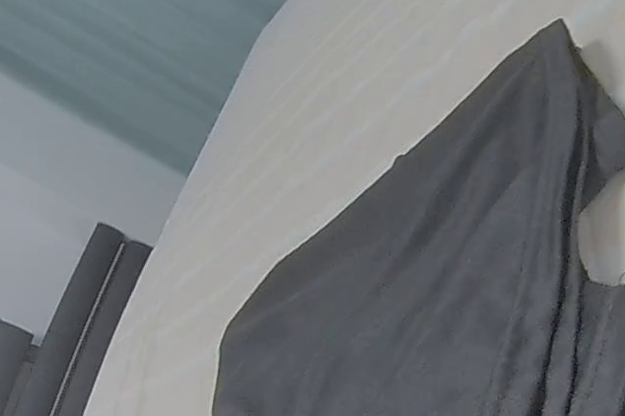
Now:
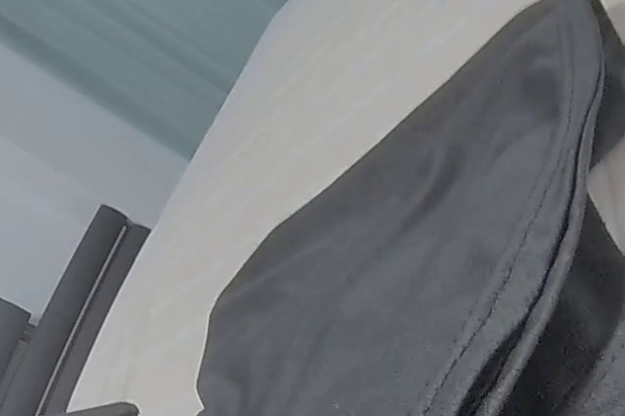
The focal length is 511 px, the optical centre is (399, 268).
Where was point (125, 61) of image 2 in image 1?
[115, 81]
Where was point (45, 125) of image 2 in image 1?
[39, 148]
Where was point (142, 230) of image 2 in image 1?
[141, 248]
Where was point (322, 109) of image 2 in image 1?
[317, 138]
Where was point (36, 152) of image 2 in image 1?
[31, 175]
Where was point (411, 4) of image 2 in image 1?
[398, 31]
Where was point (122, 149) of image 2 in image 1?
[116, 168]
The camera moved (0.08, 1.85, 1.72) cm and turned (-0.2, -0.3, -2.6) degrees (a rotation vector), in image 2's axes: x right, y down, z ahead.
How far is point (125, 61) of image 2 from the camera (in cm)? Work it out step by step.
In image 1: (115, 81)
Lens distortion: too large to triangulate
Estimated depth ~ 210.2 cm
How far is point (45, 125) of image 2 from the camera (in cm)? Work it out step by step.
In image 1: (39, 148)
Lens distortion: too large to triangulate
Estimated depth ~ 212.1 cm
